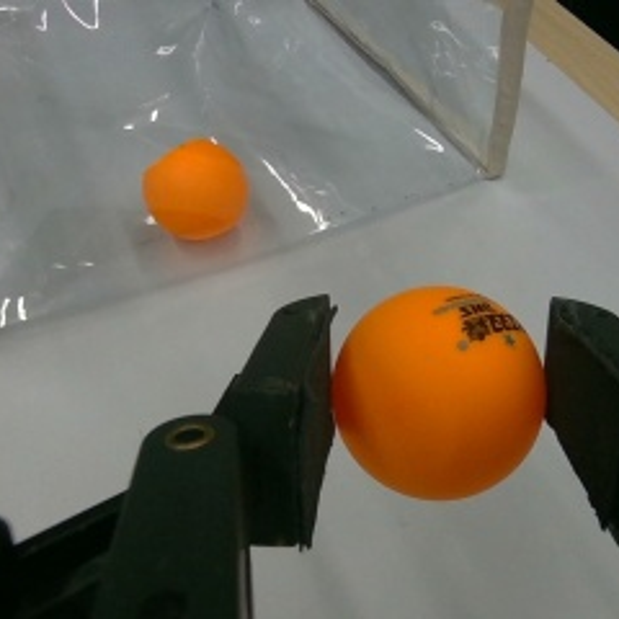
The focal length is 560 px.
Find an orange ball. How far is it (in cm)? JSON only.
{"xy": [437, 367], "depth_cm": 7.8}
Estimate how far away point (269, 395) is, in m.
0.069
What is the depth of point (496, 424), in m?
0.079
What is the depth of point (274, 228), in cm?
24.5
